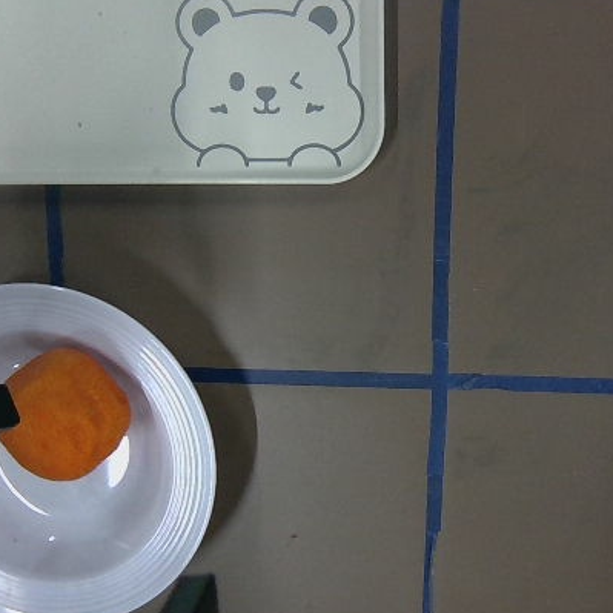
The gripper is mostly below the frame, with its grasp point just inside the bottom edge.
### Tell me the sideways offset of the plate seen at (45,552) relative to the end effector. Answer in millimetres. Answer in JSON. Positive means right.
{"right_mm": -236}

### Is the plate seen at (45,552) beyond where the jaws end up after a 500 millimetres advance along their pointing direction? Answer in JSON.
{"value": false}

